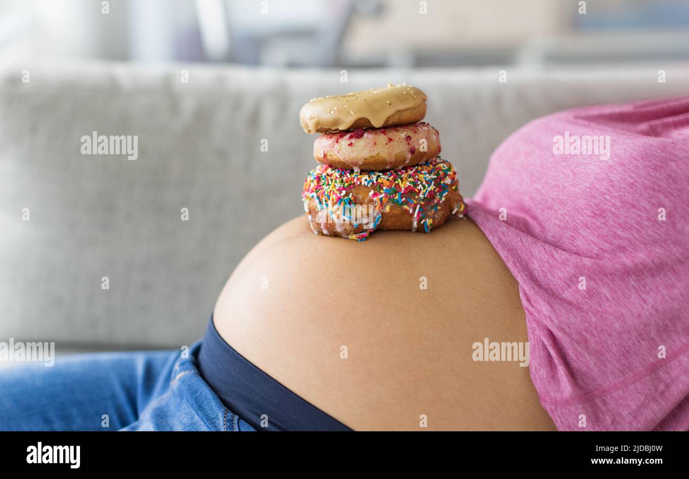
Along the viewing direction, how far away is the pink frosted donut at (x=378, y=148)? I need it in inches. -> The pink frosted donut at (x=378, y=148) is at a depth of 24.0 inches.
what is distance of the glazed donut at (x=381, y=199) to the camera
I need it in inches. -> The glazed donut at (x=381, y=199) lies at roughly 24.0 inches from the camera.
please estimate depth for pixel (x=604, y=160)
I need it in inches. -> The image puts pixel (x=604, y=160) at a depth of 23.8 inches.
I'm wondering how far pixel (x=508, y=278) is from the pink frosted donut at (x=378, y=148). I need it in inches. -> The segment joining the pink frosted donut at (x=378, y=148) and pixel (x=508, y=278) has a length of 4.9 inches.
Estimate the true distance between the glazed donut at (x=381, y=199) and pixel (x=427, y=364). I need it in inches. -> distance from the glazed donut at (x=381, y=199) to pixel (x=427, y=364) is roughly 4.5 inches
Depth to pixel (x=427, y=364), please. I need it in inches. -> In camera coordinates, pixel (x=427, y=364) has a depth of 22.6 inches.
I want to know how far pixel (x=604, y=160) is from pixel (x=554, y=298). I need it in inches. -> Measured in 3D, the distance from pixel (x=604, y=160) to pixel (x=554, y=298) is 3.9 inches.
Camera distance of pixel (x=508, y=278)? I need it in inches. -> The camera is separated from pixel (x=508, y=278) by 24.0 inches.
